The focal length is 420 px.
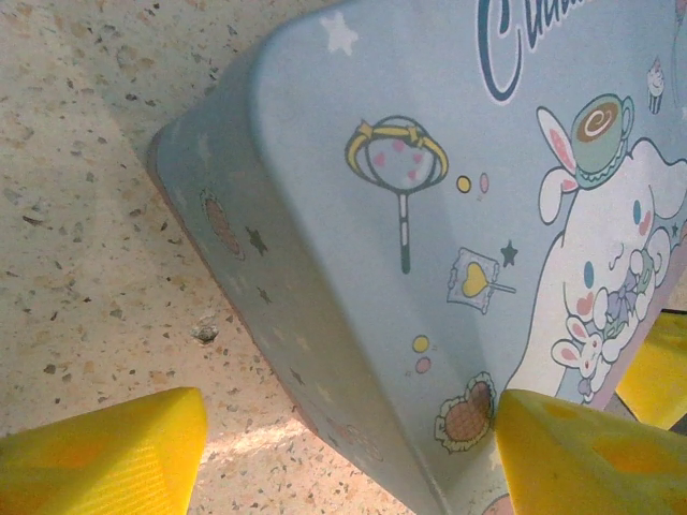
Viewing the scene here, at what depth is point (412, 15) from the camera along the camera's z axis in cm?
6.7

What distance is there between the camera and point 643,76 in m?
0.122

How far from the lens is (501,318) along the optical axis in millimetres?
90

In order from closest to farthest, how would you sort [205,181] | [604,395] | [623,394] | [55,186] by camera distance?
[205,181] < [55,186] < [604,395] < [623,394]

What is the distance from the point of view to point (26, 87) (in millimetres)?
98

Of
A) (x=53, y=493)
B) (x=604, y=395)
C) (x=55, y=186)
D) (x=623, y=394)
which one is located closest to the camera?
(x=53, y=493)

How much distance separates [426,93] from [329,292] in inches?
1.48

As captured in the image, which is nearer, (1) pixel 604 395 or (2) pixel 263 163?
(2) pixel 263 163

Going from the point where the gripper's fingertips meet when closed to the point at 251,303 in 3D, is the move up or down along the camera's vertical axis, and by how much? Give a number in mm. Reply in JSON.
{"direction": "up", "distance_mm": 22}

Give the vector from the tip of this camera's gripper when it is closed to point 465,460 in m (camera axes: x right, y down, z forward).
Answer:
(0.024, 0.008, -0.007)

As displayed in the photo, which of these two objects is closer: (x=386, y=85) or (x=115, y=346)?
(x=386, y=85)

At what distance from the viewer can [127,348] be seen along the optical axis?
11.5 centimetres

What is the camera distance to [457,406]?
0.082 metres

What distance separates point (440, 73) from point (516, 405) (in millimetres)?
65

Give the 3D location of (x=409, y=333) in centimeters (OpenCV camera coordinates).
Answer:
(1.1, 1.3, 7.2)

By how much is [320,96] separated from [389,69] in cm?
1.4

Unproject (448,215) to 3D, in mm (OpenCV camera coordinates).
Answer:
(19, -8, 76)

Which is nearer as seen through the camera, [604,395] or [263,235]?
[263,235]

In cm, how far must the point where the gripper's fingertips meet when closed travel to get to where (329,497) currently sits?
9.1

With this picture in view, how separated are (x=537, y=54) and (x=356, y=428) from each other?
93 mm

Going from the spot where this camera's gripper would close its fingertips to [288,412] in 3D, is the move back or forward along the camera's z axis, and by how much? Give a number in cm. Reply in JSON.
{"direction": "forward", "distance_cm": 5.5}

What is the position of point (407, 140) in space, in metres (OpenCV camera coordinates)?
(0.011, -0.019, 0.069)

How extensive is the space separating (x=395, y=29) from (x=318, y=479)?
0.153 meters

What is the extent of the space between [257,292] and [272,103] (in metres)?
0.052

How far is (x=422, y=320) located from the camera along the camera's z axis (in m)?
0.074

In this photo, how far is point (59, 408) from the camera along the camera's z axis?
0.107 meters

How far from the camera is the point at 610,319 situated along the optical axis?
12.4 cm
